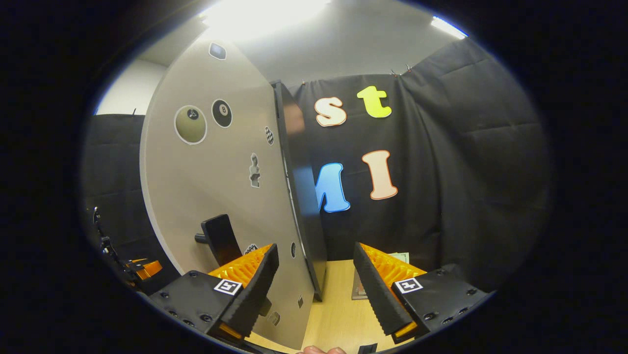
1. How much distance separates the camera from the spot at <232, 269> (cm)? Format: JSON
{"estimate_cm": 8.6}
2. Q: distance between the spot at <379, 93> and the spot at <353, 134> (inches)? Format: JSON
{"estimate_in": 17.3}
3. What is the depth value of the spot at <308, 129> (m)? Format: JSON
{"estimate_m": 0.915}
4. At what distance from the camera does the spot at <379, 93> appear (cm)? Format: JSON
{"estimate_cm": 87.1}
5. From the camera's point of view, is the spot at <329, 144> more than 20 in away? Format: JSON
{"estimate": true}
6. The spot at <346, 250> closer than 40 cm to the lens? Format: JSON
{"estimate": false}
